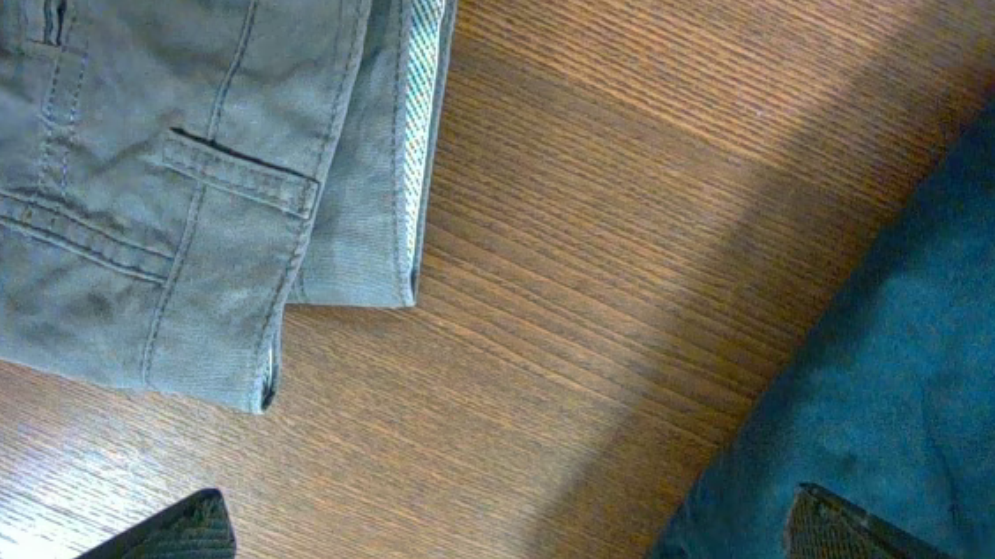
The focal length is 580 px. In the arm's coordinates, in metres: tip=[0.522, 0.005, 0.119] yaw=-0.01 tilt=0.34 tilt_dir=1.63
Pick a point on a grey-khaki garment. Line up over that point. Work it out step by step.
Grey-khaki garment: pixel (191, 134)
Where the gripper would land: (519, 366)
Error right in the image ≈ -0.097 m
Error up in the image ≈ 0.077 m
Image right, in the arm's axes = (cos(yaw), sin(yaw)) = (cos(-0.01), sin(-0.01)) = (1.000, -0.010)
Image up, in the arm's axes = (-sin(yaw), cos(yaw)) = (0.010, 1.000)
Move = error right × image right + error up × image up = -0.097 × (1.000, -0.010) + 0.077 × (0.010, 1.000) = (-0.096, 0.078) m
Target = tip + move = (0.522, 0.005) + (-0.096, 0.078) = (0.426, 0.083) m
Distance to move = √((-0.096)² + 0.078²) = 0.124 m
Lined up to begin with (within 0.02 m)? 0.124 ≥ 0.02, so no
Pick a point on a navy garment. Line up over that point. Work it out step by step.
Navy garment: pixel (912, 417)
Where the gripper would land: (519, 366)
Error right in the image ≈ 0.128 m
Error up in the image ≈ -0.008 m
Image right, in the arm's axes = (cos(yaw), sin(yaw)) = (cos(-0.01), sin(-0.01)) = (1.000, -0.010)
Image up, in the arm's axes = (-sin(yaw), cos(yaw)) = (0.010, 1.000)
Move = error right × image right + error up × image up = 0.128 × (1.000, -0.010) + (-0.008) × (0.010, 1.000) = (0.128, -0.009) m
Target = tip + move = (0.522, 0.005) + (0.128, -0.009) = (0.650, -0.004) m
Distance to move = √(0.128² + (-0.009)²) = 0.128 m
Lined up to begin with (within 0.02 m)? 0.128 ≥ 0.02, so no
